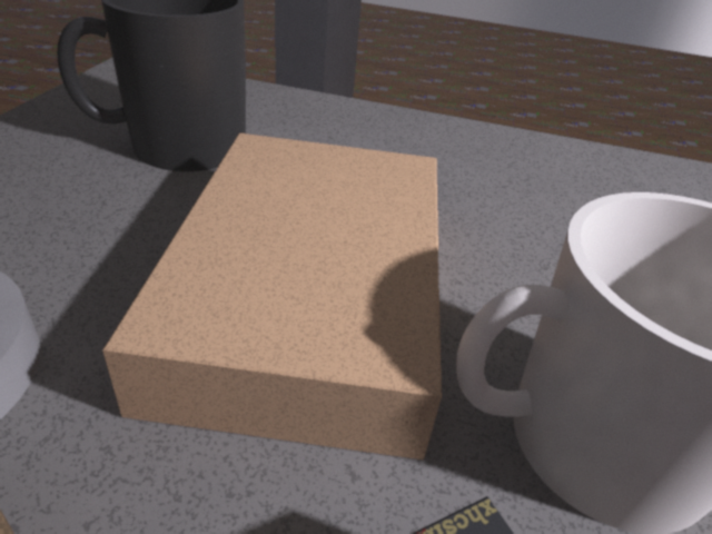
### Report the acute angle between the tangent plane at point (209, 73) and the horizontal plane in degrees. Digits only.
89

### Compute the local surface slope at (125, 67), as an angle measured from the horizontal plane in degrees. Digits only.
89

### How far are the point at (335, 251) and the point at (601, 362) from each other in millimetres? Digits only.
123

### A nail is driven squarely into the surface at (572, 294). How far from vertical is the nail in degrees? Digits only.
88

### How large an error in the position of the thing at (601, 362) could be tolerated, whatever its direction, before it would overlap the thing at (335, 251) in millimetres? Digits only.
6

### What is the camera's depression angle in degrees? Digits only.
38

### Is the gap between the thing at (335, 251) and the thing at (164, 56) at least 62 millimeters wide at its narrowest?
no

